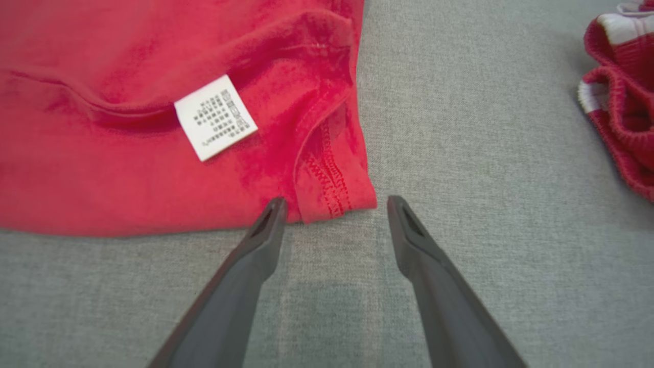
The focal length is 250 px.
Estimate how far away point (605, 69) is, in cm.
14.8
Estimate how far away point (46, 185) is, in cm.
10.8
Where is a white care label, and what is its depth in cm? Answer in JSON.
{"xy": [214, 116], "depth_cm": 10.2}
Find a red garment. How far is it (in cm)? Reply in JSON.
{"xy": [105, 177], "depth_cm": 11.0}
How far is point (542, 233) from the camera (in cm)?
13.5
